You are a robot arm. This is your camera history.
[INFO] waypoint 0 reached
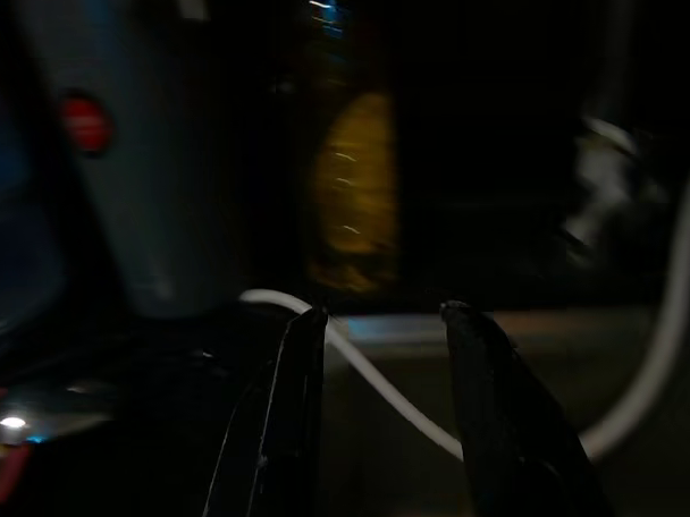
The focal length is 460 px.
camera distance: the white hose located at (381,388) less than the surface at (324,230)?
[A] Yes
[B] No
A
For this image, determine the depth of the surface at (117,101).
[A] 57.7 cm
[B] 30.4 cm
B
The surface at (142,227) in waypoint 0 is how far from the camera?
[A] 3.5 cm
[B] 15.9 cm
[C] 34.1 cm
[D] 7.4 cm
C
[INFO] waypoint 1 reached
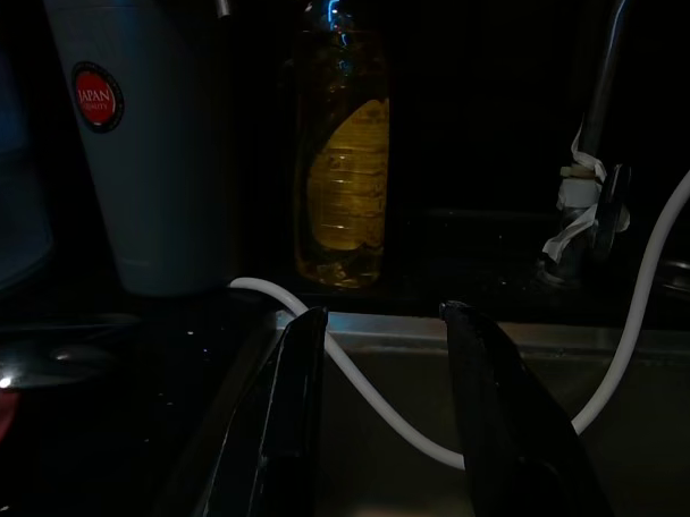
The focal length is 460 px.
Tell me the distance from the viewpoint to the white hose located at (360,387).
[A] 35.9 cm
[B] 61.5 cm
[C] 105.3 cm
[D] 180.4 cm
A
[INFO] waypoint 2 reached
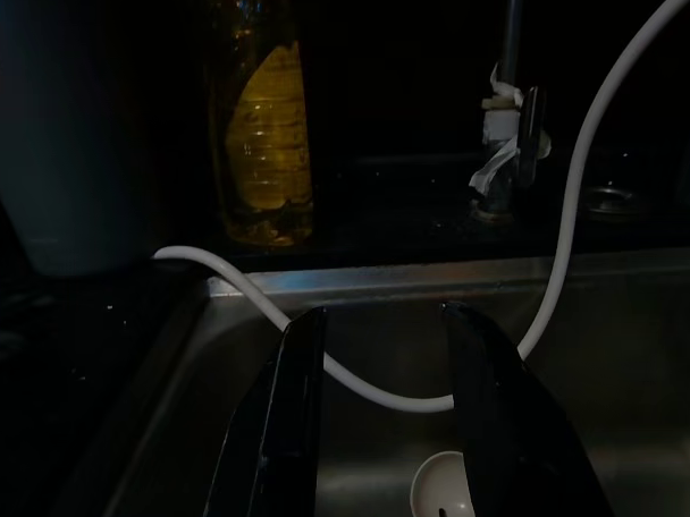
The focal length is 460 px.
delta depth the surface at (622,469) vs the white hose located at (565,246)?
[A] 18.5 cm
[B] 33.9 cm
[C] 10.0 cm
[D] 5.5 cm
D
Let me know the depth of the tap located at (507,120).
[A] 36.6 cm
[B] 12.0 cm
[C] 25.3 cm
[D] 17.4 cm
A
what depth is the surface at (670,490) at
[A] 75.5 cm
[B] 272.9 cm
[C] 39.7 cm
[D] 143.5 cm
C
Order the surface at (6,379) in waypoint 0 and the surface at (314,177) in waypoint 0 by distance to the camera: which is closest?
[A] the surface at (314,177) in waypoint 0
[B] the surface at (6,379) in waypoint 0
B
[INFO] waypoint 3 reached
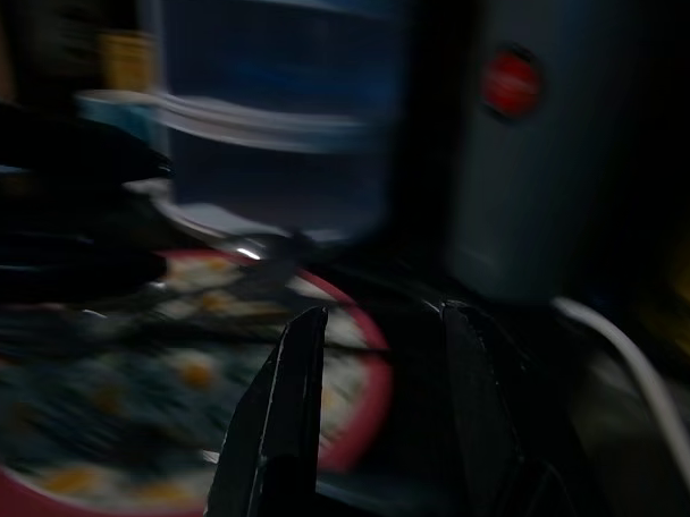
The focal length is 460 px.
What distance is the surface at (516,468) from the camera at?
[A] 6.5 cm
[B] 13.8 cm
A
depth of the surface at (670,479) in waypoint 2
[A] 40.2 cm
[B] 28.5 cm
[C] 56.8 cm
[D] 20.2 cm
A
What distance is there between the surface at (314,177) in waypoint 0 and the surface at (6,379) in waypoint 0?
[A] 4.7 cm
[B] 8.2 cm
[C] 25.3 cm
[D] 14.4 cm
C
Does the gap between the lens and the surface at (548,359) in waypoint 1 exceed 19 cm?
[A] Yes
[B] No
A
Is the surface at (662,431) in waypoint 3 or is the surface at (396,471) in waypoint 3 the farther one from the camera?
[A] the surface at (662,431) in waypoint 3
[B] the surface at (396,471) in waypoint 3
A
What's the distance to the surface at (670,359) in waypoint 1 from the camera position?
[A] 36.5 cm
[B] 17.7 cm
A
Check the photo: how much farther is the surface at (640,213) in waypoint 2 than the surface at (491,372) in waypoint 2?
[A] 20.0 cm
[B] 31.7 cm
B
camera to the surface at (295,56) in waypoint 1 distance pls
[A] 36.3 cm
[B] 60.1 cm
A
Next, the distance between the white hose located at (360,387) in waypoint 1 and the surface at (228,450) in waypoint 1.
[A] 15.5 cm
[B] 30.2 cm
B
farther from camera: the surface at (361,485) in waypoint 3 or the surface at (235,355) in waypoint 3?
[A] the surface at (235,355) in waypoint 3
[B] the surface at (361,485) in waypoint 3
A
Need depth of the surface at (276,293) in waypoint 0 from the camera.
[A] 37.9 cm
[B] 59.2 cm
A
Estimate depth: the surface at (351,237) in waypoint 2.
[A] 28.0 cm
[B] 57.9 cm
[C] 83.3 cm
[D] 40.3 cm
D
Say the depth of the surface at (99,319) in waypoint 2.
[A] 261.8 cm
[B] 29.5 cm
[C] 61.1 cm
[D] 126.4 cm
B
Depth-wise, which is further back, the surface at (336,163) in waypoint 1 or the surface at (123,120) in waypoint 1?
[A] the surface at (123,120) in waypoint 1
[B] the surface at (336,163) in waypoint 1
B
